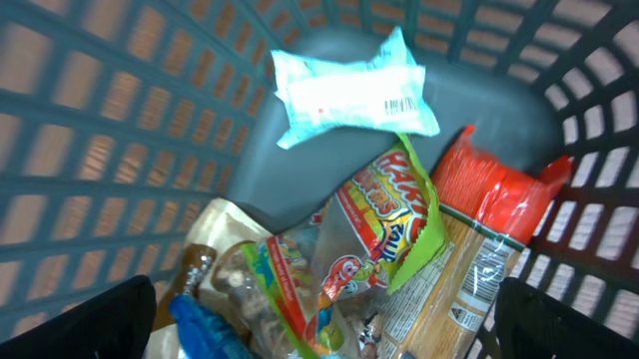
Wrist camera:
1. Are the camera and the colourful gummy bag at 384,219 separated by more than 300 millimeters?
no
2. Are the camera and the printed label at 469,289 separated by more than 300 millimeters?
no
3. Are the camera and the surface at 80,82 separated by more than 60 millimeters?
yes
